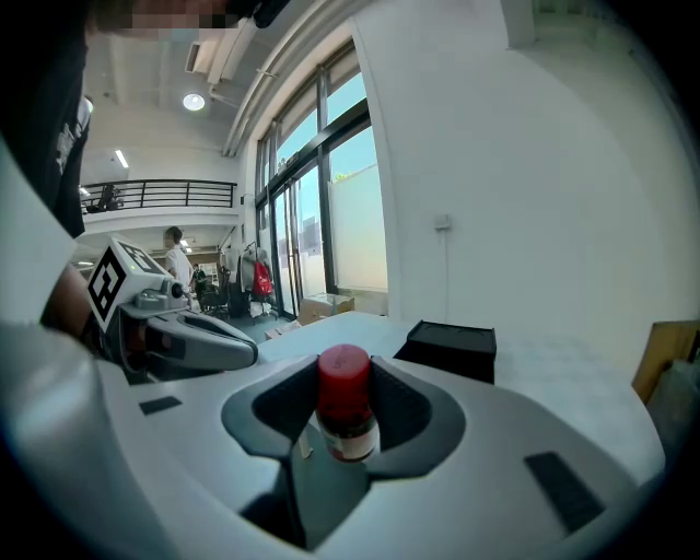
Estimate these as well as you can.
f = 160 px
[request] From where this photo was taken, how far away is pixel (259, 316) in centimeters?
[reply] 295.1
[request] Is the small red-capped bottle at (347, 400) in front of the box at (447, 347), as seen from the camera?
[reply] yes
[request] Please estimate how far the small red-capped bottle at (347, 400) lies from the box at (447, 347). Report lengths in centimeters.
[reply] 41.1
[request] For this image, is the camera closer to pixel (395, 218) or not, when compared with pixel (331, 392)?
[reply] no
